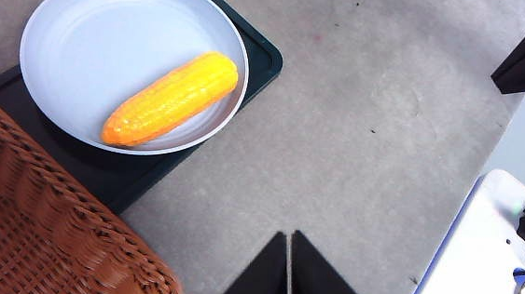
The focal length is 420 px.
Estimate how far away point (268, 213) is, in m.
0.41
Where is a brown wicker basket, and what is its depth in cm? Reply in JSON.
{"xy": [78, 291], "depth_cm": 32.5}
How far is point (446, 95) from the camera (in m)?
0.55
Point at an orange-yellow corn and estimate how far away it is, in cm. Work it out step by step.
Location: (192, 86)
Edges: (105, 140), (233, 62)
Apparent size = √((233 − 105)² + (140 − 62)²) = 150 px
Physical size ≈ 14.1 cm
Distance = focal length × physical size ÷ apparent size = 420 × 14.1 ÷ 150 = 39.5 cm
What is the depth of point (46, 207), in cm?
31.4
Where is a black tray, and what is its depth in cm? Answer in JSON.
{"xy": [116, 177], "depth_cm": 37.5}
